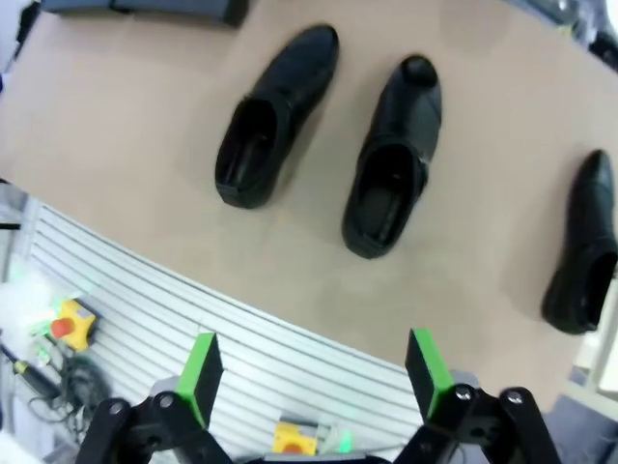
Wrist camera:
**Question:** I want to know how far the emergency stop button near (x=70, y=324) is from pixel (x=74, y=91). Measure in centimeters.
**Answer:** 43.7 centimeters.

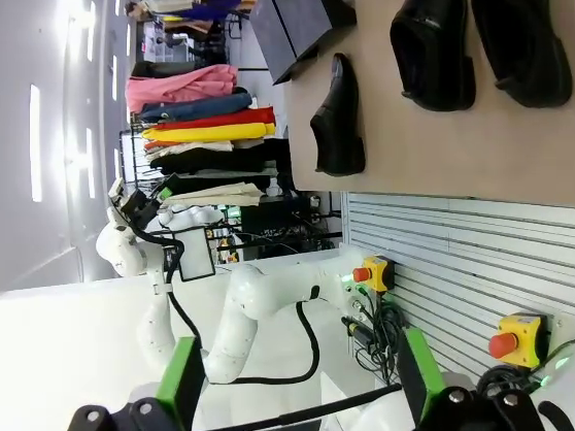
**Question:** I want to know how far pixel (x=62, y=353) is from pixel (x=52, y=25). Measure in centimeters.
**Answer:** 405.1 centimeters.

